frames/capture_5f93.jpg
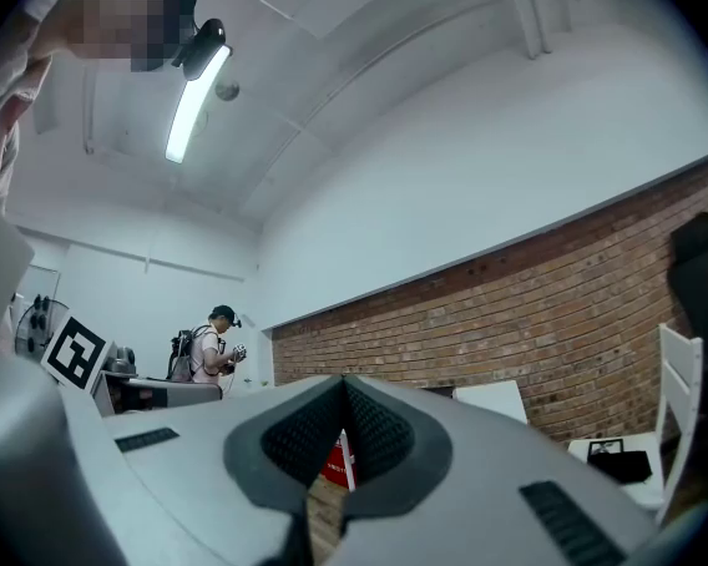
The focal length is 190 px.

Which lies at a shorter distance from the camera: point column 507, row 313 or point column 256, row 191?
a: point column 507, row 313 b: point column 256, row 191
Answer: a
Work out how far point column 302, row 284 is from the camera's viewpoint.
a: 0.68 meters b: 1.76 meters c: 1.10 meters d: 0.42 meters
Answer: b
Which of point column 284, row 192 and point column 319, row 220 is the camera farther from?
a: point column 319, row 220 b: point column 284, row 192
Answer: b
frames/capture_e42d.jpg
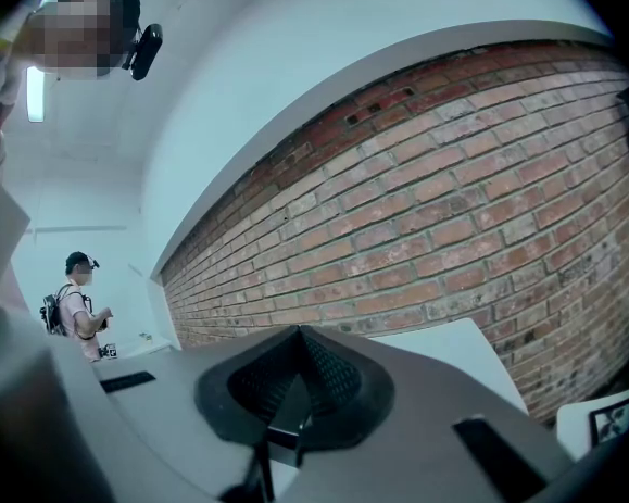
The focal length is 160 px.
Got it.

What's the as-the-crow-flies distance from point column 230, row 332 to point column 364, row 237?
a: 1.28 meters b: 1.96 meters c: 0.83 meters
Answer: c
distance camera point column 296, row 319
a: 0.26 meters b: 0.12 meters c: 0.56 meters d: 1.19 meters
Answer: c
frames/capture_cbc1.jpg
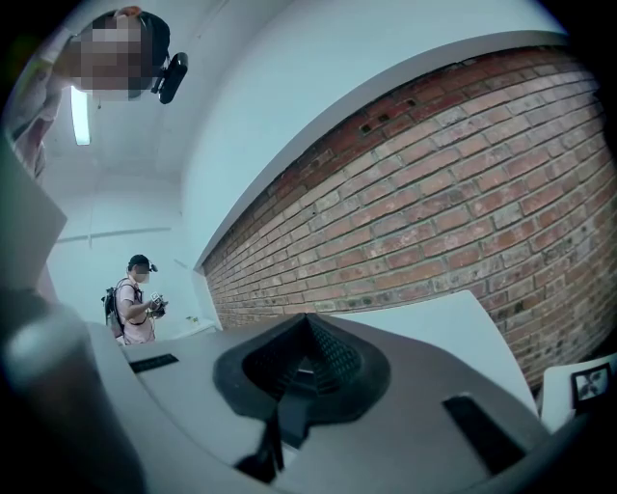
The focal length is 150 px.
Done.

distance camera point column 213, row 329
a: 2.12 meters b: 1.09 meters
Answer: b
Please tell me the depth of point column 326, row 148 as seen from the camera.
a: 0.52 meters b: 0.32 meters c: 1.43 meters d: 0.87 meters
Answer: a
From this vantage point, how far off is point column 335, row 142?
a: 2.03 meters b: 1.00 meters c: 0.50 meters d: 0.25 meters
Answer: c
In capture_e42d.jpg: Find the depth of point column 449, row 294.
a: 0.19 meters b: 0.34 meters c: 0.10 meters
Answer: b
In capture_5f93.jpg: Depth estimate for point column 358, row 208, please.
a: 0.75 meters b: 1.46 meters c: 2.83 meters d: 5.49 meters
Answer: b
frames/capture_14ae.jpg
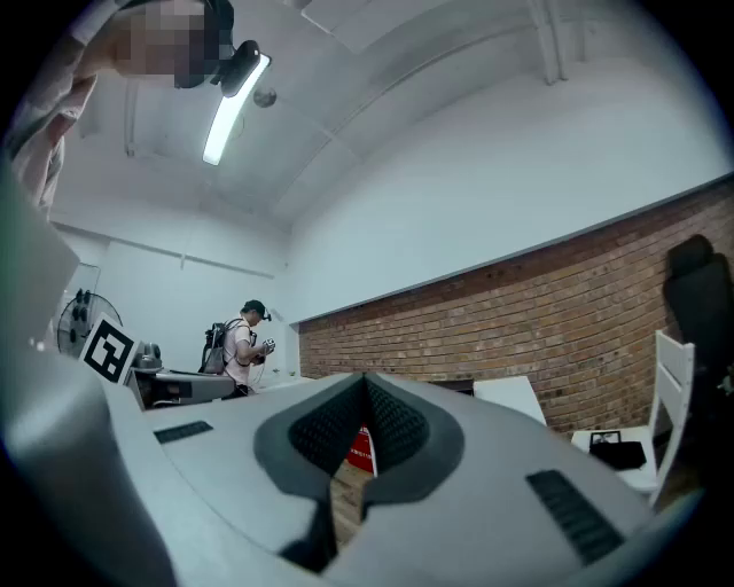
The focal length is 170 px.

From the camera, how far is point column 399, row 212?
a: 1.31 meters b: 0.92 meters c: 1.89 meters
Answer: a
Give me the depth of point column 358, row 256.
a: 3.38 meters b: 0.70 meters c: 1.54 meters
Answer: c
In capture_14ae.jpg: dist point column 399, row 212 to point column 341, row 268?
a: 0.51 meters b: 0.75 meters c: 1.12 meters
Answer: b
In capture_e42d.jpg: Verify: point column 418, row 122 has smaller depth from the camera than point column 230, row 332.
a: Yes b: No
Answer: a
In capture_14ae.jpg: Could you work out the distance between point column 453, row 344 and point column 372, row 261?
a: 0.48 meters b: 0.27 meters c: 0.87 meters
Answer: c
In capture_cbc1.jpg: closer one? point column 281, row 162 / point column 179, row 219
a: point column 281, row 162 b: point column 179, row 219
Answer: a
